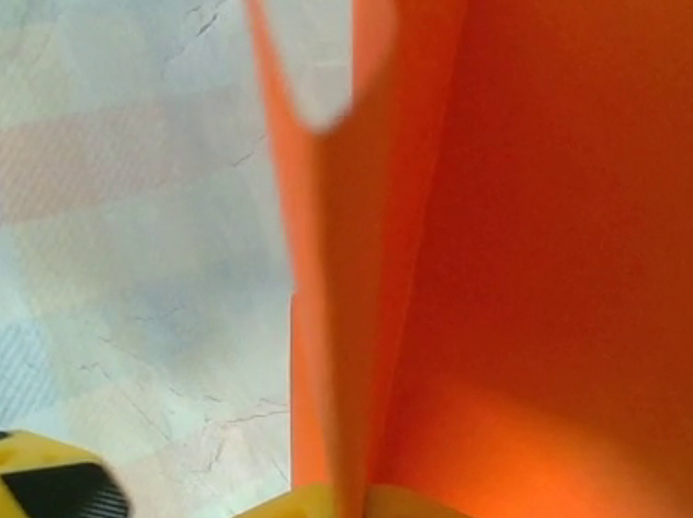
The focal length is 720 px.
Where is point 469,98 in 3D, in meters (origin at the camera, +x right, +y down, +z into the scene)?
(0.016, -0.021, 0.093)

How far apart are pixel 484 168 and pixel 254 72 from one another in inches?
2.27

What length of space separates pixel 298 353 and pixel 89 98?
106 mm

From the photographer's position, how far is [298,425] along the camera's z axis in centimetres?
16.3

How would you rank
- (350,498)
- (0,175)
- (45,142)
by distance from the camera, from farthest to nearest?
(0,175), (45,142), (350,498)

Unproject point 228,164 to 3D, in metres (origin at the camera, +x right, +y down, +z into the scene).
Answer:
(-0.025, -0.020, 0.152)

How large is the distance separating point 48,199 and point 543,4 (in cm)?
22.7

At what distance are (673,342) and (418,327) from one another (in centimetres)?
4.0

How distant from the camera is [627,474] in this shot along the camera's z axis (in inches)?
3.68

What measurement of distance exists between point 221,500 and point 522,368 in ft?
0.458

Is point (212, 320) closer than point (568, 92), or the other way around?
point (568, 92)

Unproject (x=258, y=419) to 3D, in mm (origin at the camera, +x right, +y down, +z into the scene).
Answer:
(-21, 39, 176)

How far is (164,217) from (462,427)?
104mm

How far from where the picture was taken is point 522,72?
0.086m

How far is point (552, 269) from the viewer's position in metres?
0.092

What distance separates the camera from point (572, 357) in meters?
0.094

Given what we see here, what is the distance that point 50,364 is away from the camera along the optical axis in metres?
0.344

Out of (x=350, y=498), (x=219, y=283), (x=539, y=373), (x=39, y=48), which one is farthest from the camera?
(x=39, y=48)

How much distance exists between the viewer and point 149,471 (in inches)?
10.32

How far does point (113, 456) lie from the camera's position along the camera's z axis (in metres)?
0.298

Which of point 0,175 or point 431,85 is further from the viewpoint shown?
point 0,175

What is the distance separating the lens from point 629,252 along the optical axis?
0.083 meters

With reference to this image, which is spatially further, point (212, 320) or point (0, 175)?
point (0, 175)
